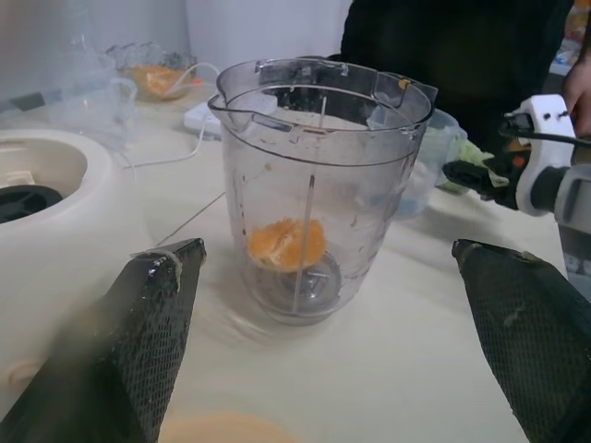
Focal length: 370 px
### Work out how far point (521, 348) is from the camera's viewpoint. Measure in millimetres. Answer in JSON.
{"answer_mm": 70}

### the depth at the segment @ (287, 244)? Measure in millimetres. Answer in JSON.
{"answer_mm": 222}

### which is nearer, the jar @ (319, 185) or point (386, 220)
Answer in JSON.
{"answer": "jar @ (319, 185)"}

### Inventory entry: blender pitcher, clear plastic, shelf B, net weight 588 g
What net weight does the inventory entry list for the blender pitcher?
588 g

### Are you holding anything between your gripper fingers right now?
No, my fingers are open and not gripping anything.

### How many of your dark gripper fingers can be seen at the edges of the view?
Two fingers.

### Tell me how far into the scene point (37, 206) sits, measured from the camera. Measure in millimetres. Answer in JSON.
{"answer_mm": 183}

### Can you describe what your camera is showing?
A clear plastic container with a piece of peeled orange fruit in it stands on a white table between two dark gripper fingers, with a white appliance on the left and a person in dark clothing behind.

